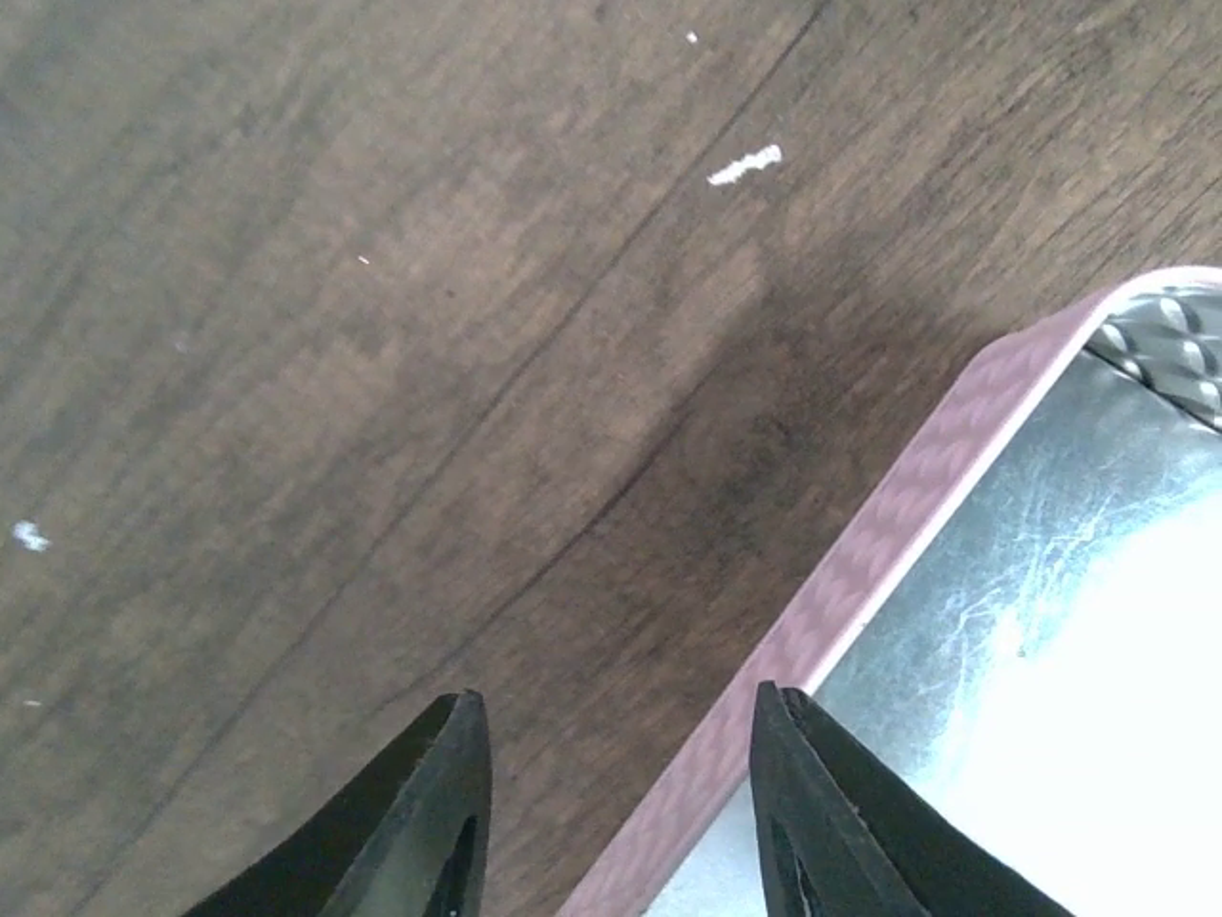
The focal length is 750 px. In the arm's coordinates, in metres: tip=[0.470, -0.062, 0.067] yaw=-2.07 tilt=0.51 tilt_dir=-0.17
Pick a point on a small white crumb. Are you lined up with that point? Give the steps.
Small white crumb: at (757, 161)
Going straight down, the gripper lands at: (672, 650)
Offset right in the image ~ 0.018 m
Offset up in the image ~ 0.098 m
Image right, in the arm's axes = (cos(yaw), sin(yaw)) = (cos(-2.07), sin(-2.07)) = (-0.479, -0.878)
Image up, in the arm's axes = (-sin(yaw), cos(yaw)) = (0.878, -0.479)
Move = offset right * image right + offset up * image up = 0.018 * (-0.479, -0.878) + 0.098 * (0.878, -0.479) = (0.077, -0.063) m
Goal = tip + move = (0.470, -0.062) + (0.077, -0.063) = (0.547, -0.125) m
Length of the move = sqrt(0.077**2 + (-0.063)**2) = 0.099 m
Lined up (within 0.02 m)? 0.099 >= 0.02, so no
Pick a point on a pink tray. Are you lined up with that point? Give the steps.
Pink tray: at (1012, 373)
Going straight down, the gripper lands at: (672, 650)
Offset right in the image ~ 0.053 m
Offset up in the image ~ 0.048 m
Image right, in the arm's axes = (cos(yaw), sin(yaw)) = (cos(-2.07), sin(-2.07)) = (-0.479, -0.878)
Image up, in the arm's axes = (-sin(yaw), cos(yaw)) = (0.878, -0.479)
Move = offset right * image right + offset up * image up = 0.053 * (-0.479, -0.878) + 0.048 * (0.878, -0.479) = (0.017, -0.070) m
Goal = tip + move = (0.470, -0.062) + (0.017, -0.070) = (0.487, -0.132) m
Length of the move = sqrt(0.017**2 + (-0.070)**2) = 0.072 m
Lined up (within 0.02 m)? 0.072 >= 0.02, so no
